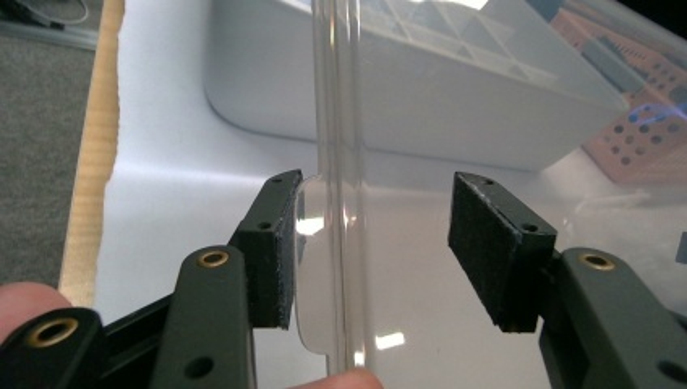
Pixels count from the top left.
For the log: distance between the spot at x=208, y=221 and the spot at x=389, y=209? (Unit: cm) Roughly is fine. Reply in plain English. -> That's roughly 10 cm.
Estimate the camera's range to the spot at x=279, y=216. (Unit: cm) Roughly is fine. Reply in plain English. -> The spot at x=279, y=216 sits about 8 cm away.
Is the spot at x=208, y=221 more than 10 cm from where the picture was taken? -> yep
